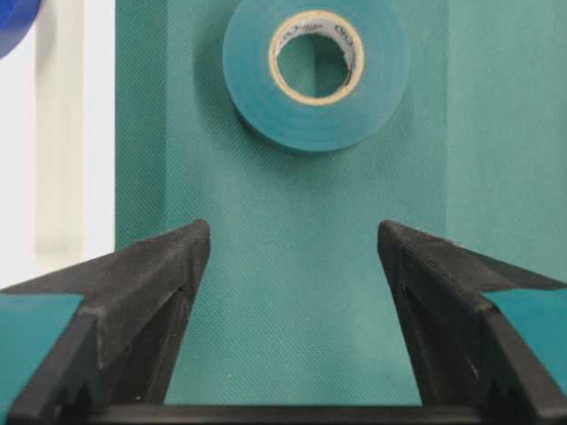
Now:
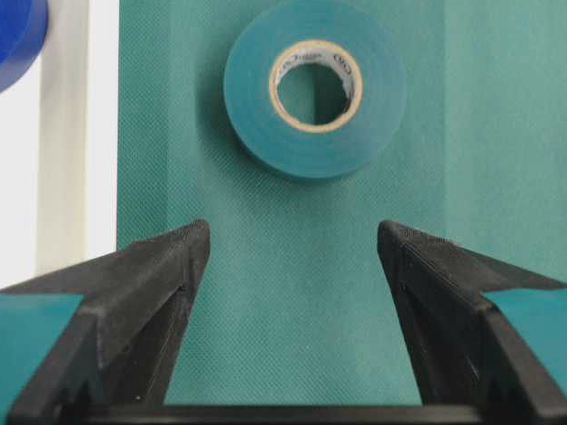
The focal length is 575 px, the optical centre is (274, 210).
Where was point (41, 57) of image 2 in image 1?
[34, 28]
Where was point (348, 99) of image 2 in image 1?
[350, 71]
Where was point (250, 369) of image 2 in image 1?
[250, 340]
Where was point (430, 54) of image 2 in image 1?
[433, 24]
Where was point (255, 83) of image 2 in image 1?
[255, 53]
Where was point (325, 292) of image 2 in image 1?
[324, 265]
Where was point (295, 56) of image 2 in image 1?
[295, 27]
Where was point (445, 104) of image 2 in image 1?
[448, 75]
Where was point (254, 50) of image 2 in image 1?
[253, 19]
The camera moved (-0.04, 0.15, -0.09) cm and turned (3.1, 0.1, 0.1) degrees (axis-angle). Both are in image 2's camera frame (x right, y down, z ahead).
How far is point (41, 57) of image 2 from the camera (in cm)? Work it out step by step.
Match in image 1: (34, 28)
Lens distortion: small
Without the rotation = (34, 28) rotated by (-3.1, -0.1, -0.1) degrees = (36, 62)
Disparity in x = 36 - 41 = -5 px, too small to triangulate
Estimated depth ≈ 23.8 cm
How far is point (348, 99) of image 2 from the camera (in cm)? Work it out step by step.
Match in image 1: (350, 71)
Lens distortion: small
Without the rotation = (350, 71) rotated by (-3.1, -0.1, -0.1) degrees = (348, 103)
Disparity in y = 103 - 99 = 4 px, too small to triangulate
Estimated depth ≈ 23.7 cm
